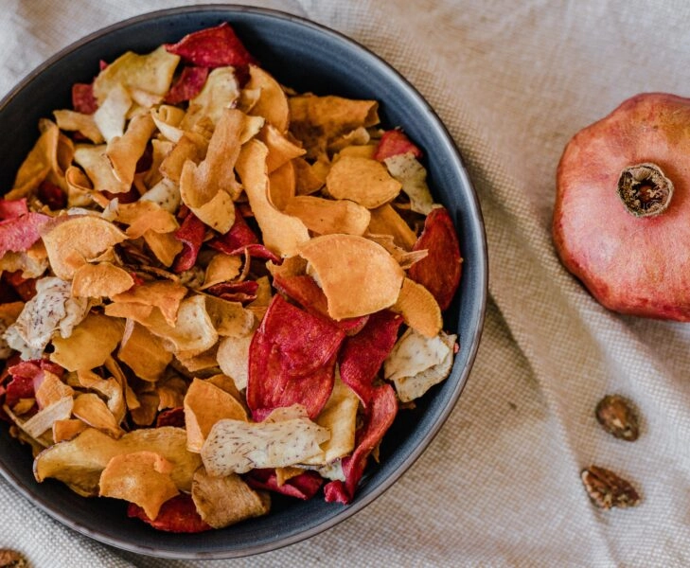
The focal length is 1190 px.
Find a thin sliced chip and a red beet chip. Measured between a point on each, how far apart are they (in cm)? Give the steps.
Thin sliced chip: at (103, 447), depth ≈ 42.1 cm
Red beet chip: at (291, 360), depth ≈ 41.7 cm
Offset across the image ≈ 7.4 cm
Depth offset = 42.1 - 41.7 = 0.4 cm
Straight-line distance = sqrt(offset across the image^2 + depth offset^2) = sqrt(7.4^2 + 0.4^2) = 7.4 cm
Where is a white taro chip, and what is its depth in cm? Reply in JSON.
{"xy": [260, 445], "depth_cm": 41.7}
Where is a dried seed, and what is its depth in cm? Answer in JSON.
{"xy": [609, 488], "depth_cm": 49.5}
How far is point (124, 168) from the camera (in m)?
0.428
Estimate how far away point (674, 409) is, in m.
0.487
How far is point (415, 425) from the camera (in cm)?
43.8
